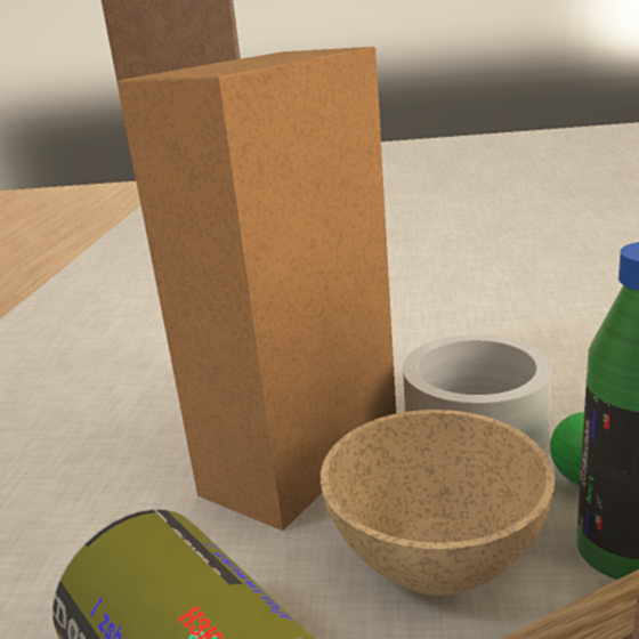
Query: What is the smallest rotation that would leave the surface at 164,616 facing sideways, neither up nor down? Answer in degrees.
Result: 72
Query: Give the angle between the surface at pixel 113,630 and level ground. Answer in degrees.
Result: 42
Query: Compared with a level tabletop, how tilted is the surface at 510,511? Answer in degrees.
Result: 57
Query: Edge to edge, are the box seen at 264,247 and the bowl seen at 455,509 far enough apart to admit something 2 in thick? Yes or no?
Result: no
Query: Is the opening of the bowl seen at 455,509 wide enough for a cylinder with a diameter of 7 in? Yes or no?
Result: no
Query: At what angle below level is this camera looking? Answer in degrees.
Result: 23
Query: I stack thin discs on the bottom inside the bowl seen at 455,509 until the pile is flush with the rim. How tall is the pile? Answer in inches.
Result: 2
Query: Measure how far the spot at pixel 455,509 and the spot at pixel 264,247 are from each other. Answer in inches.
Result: 7
